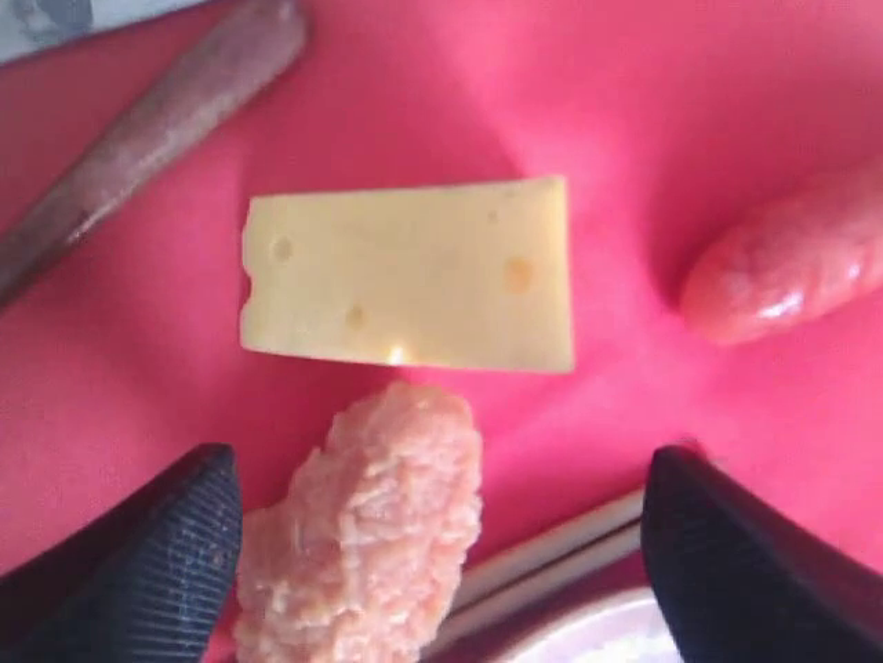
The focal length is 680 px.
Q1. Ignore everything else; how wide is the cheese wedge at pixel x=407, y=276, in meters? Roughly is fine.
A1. 0.03

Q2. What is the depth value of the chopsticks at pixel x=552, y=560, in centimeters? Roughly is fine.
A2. 15

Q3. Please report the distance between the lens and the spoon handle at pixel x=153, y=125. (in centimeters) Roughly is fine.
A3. 13

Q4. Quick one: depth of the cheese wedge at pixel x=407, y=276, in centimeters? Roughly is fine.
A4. 12

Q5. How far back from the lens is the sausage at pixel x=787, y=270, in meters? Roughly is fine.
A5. 0.14

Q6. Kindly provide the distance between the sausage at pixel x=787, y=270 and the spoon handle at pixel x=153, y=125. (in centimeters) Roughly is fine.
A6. 13

